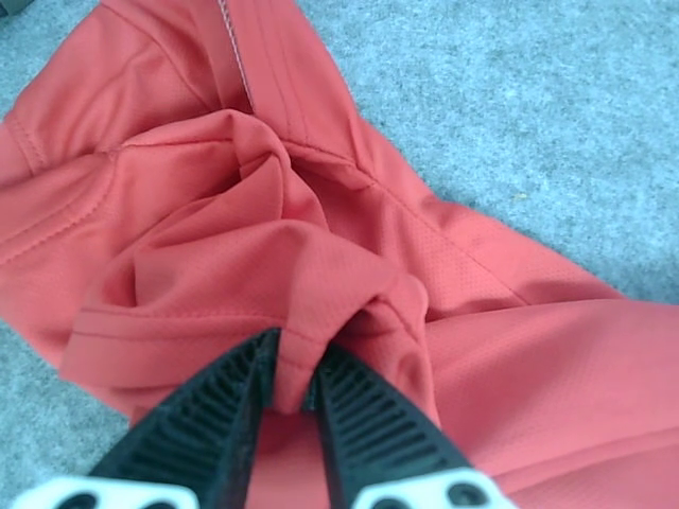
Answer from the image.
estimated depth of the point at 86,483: 0.073 m
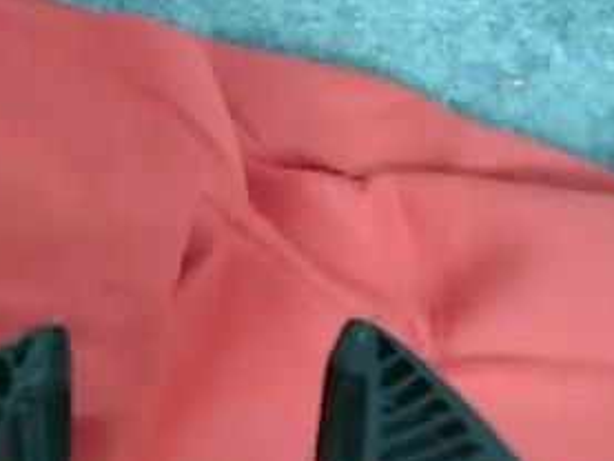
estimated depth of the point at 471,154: 0.197 m
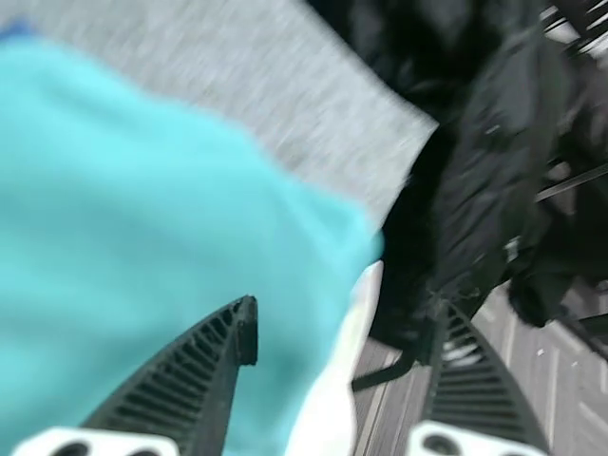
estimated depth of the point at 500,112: 0.473 m
